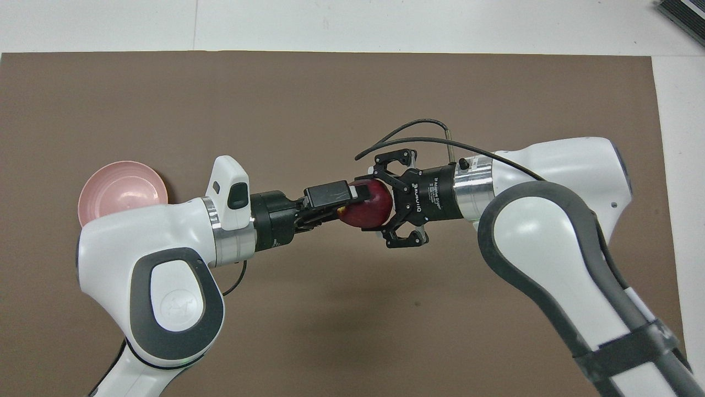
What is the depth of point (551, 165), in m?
0.417
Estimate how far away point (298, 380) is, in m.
0.823
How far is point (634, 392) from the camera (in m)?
0.284
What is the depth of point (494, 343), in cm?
84.4
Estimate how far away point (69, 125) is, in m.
0.895
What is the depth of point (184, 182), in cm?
87.7
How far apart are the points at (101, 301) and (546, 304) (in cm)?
42.5
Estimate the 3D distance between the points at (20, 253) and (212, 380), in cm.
52.3
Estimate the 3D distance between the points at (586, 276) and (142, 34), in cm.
105.9
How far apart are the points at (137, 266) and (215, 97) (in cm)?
62.7
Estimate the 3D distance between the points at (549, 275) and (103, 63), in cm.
106.2
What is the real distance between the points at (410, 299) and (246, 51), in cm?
71.2
